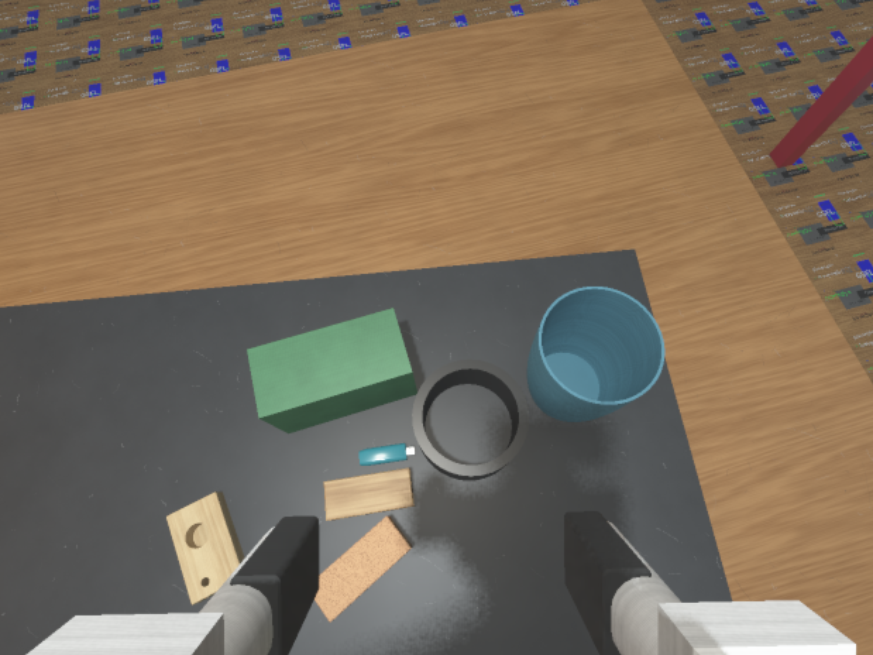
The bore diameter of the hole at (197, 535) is 2 cm.
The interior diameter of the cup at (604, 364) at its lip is 8 cm.
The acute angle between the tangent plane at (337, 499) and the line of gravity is 90°.
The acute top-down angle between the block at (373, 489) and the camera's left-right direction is 8°.
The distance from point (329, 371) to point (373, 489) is 10 cm.
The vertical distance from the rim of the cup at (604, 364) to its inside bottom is 11 cm.
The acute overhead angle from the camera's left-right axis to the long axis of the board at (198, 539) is 63°.
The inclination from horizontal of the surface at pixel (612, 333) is 86°.
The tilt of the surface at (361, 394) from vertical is 1°.
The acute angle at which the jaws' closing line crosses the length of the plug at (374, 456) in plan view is 8°.
